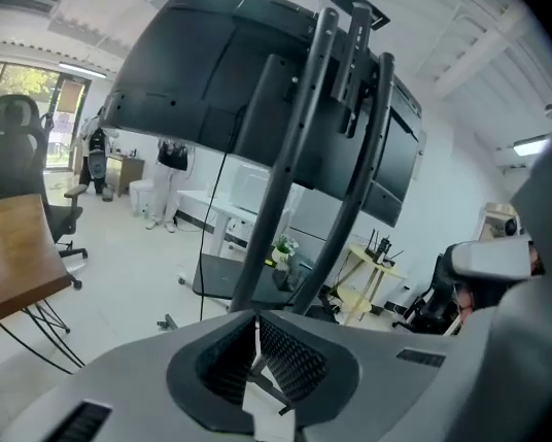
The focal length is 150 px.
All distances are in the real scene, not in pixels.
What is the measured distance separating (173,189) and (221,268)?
183.0 cm

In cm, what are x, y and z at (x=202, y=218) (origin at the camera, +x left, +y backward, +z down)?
(112.4, -221.8, -4.1)

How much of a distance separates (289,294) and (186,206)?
2.284 meters

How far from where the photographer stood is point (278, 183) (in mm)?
304

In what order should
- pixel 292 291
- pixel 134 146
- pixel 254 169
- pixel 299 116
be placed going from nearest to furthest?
1. pixel 299 116
2. pixel 292 291
3. pixel 254 169
4. pixel 134 146

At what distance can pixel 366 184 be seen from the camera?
1.219 feet

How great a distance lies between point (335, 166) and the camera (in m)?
0.434

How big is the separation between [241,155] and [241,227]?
5.903 ft

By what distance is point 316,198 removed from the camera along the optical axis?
128.9cm

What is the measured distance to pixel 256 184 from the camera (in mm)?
878

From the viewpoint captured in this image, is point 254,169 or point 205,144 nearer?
point 205,144

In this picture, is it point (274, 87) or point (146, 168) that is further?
point (146, 168)

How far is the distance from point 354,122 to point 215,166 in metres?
1.956

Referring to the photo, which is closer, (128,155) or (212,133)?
(212,133)

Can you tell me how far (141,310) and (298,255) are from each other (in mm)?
1258

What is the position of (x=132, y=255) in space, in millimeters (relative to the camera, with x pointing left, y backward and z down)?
(1348, -1090, 309)

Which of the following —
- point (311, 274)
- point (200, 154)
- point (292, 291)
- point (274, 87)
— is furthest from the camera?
point (200, 154)

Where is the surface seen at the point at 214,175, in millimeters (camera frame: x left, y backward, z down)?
(835, -2010, -639)

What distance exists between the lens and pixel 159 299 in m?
0.847

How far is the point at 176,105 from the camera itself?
0.912ft

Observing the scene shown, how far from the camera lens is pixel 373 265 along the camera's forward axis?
1.076 metres

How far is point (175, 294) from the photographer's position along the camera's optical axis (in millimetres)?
962

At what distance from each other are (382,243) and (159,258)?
77.18 inches
